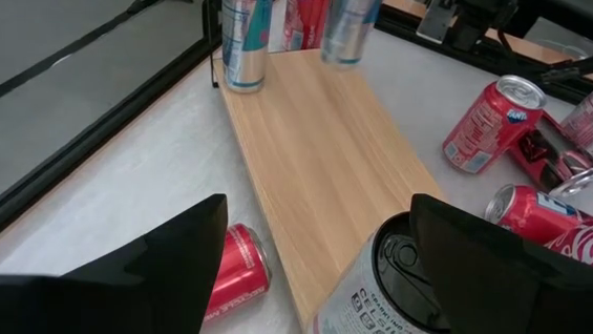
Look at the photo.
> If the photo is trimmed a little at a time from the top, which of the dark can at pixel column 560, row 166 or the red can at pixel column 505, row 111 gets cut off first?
The red can
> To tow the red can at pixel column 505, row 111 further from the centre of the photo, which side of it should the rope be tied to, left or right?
Right
